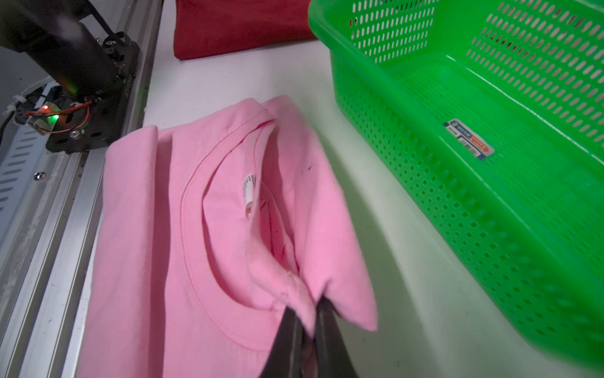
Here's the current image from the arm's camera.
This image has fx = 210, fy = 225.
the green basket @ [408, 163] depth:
17.9 cm
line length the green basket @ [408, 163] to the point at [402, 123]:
3.6 cm
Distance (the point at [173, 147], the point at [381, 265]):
22.8 cm
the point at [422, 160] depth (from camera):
16.0 cm
